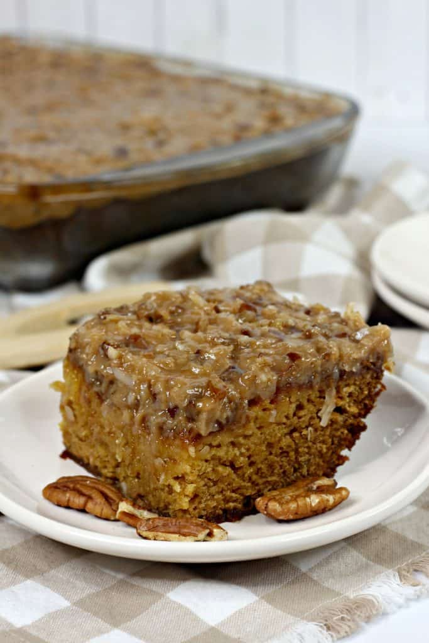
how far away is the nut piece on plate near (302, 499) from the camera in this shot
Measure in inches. 16.8 inches
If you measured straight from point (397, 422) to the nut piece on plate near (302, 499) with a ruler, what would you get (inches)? 2.5 inches
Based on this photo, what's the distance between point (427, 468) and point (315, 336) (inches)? 2.2 inches
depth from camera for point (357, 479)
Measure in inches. 17.7 inches
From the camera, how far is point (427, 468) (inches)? 17.1 inches
